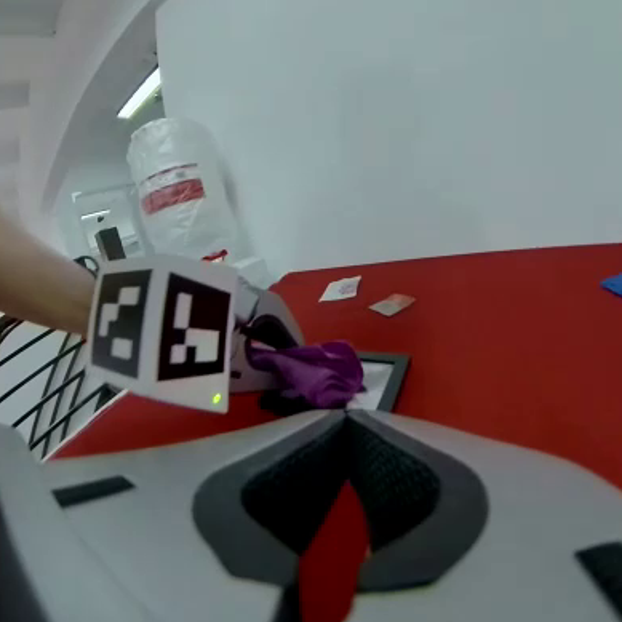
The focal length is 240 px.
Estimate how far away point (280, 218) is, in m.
0.752
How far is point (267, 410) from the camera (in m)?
0.261
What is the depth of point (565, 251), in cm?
47.6
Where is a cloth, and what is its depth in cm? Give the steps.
Pixel: (325, 374)
Endpoints: (305, 347), (305, 400)
Size in the image = 400 - 347 = 53 px
Actual size: about 4.9 cm
Depth = focal length * actual size / size in the image = 240 * 4.9 / 53 = 22.2 cm
